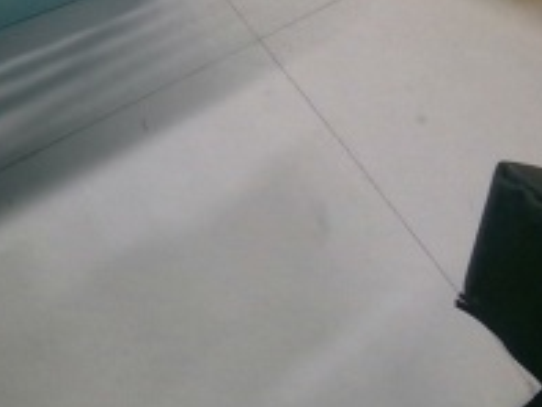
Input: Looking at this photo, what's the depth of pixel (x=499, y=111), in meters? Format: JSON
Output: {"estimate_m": 0.185}
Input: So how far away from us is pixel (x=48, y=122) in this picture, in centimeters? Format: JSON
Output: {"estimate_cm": 13.1}
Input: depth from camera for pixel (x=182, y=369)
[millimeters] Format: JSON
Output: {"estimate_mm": 121}
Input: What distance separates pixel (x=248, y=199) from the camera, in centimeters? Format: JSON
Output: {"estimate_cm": 14.3}
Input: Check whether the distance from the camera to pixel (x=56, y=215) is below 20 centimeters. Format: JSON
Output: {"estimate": true}
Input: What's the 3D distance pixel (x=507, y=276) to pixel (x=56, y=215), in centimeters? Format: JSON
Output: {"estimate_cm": 8.6}
